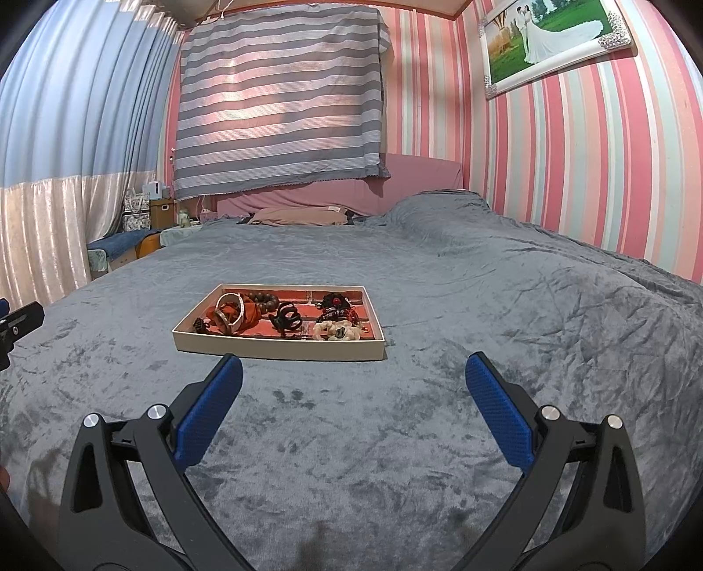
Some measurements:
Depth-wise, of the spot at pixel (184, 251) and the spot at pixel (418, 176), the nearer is the spot at pixel (184, 251).
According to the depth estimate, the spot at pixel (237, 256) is 94.2 cm from the camera.
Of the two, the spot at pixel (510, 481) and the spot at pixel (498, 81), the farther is the spot at pixel (498, 81).
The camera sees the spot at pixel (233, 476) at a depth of 18.6 cm.
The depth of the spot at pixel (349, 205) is 202.8 cm.
